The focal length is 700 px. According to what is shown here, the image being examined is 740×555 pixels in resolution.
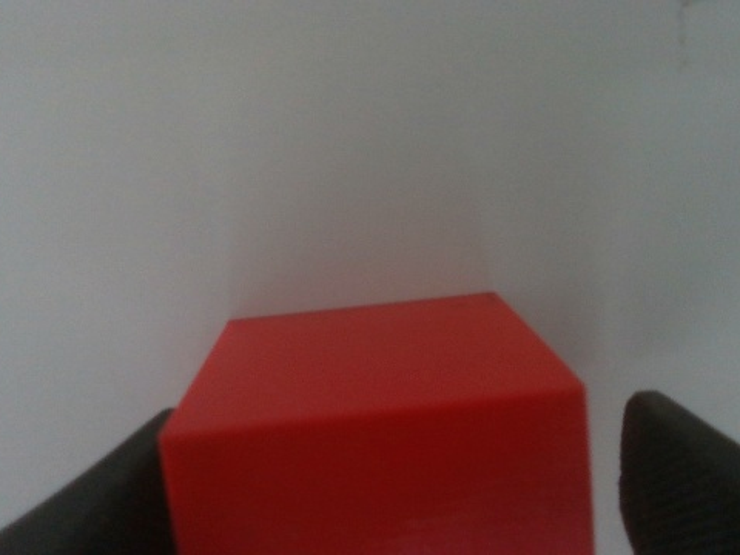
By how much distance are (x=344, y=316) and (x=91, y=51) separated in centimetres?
6.8

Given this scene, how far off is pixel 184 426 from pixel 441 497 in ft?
0.119

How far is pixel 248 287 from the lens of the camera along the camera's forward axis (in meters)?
0.136

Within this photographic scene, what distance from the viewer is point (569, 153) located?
0.135m

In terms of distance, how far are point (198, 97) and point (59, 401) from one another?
0.211ft

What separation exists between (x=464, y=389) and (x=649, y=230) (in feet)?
0.200

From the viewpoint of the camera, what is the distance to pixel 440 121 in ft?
0.440

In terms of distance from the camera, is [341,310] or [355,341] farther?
[341,310]

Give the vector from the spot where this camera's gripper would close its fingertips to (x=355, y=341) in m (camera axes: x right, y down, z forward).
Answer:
(-0.011, -0.020, 0.004)

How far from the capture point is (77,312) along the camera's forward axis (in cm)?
13.7

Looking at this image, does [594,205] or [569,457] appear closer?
[569,457]

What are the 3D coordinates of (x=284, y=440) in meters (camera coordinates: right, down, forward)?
(-0.011, 0.022, 0.093)

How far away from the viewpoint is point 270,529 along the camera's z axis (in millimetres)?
95

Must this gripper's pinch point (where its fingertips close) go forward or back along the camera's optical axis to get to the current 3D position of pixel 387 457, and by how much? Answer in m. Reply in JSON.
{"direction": "back", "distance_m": 0.025}

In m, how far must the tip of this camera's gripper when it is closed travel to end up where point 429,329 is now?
0.023

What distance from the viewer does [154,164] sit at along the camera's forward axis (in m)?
0.134

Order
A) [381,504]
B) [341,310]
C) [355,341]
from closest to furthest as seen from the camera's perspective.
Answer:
[381,504], [355,341], [341,310]

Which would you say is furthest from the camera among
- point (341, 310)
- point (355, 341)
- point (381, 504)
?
point (341, 310)

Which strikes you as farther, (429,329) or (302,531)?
(429,329)

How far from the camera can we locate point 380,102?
134mm

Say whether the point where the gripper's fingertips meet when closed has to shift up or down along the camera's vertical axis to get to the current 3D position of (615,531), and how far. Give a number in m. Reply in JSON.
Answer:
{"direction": "down", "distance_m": 0.023}

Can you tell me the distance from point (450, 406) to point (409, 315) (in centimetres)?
4.2

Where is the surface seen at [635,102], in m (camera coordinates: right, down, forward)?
(0.051, -0.034, 0.133)

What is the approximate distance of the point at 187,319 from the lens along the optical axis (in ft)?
0.448

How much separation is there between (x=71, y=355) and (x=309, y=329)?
46 mm

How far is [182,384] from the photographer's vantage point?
0.454 feet

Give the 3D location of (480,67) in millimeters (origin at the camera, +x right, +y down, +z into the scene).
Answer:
(21, -40, 133)
